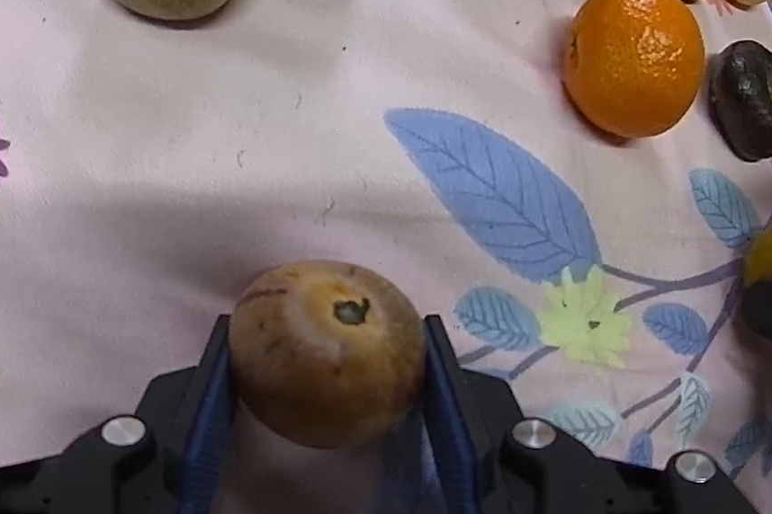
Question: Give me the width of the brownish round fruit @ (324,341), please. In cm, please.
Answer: 3.8 centimetres

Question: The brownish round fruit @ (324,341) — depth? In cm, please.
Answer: 9.9 centimetres

